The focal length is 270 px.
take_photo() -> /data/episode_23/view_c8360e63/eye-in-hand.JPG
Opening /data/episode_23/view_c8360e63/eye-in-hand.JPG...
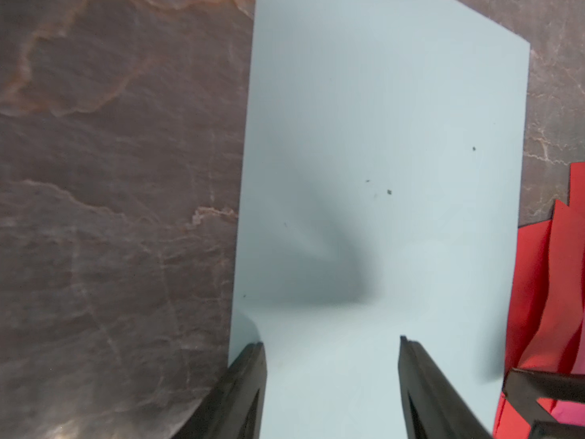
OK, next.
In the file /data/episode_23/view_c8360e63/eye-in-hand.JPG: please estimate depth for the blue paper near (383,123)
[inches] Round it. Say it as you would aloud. four inches
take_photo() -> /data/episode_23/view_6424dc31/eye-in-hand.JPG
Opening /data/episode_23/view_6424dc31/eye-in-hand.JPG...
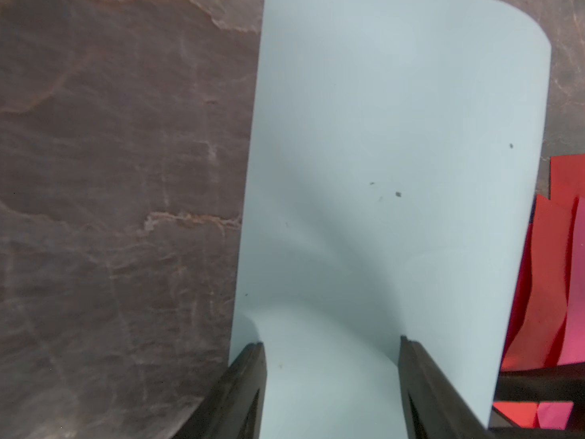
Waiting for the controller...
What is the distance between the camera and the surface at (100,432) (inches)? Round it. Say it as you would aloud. three inches
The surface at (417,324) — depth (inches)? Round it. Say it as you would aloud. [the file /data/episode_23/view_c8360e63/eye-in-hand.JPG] five inches
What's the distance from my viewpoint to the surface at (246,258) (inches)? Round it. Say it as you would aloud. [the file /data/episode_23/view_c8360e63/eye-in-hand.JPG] four inches
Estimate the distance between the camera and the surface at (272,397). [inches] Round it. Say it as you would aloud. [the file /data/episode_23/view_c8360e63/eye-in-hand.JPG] four inches
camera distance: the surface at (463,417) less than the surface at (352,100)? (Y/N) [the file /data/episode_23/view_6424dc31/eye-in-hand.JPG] Y
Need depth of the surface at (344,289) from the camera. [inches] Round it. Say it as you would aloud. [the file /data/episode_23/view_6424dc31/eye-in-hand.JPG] four inches
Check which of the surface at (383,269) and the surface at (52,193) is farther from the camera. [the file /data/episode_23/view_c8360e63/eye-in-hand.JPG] the surface at (383,269)
